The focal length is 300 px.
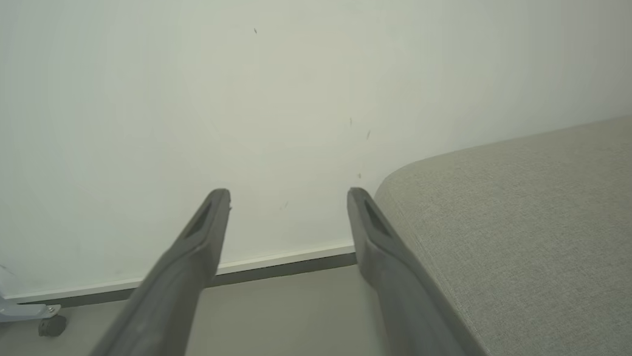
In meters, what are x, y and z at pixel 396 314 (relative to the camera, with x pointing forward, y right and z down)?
(0.070, 0.019, 0.032)

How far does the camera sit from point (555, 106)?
603mm

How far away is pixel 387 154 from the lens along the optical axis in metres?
0.645

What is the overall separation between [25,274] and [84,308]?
196mm

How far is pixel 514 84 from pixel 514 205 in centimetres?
36.9

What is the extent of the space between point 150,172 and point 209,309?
1.241 feet

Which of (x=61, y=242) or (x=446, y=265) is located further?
(x=61, y=242)

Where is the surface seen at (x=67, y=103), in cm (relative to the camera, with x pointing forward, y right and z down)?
(58.3, -52.0, -15.7)

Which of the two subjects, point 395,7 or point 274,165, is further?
point 274,165

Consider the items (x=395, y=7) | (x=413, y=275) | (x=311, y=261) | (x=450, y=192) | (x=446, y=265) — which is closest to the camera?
(x=413, y=275)

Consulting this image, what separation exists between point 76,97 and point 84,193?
239mm

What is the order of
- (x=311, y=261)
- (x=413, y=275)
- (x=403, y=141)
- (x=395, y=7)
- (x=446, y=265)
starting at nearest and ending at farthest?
(x=413, y=275), (x=446, y=265), (x=395, y=7), (x=403, y=141), (x=311, y=261)

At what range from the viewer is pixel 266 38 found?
0.546 metres

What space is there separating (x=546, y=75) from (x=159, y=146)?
2.594 ft

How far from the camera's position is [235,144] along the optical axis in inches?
24.86

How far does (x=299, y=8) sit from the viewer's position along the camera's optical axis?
528 millimetres

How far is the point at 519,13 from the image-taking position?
1.759ft

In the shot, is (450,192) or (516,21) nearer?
(450,192)

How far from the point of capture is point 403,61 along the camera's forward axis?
0.569 metres

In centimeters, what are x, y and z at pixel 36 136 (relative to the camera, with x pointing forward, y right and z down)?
(61.2, -62.5, -9.5)

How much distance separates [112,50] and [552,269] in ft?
2.385

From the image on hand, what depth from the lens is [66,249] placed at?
2.449ft

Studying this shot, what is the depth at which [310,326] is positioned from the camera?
2.120 feet
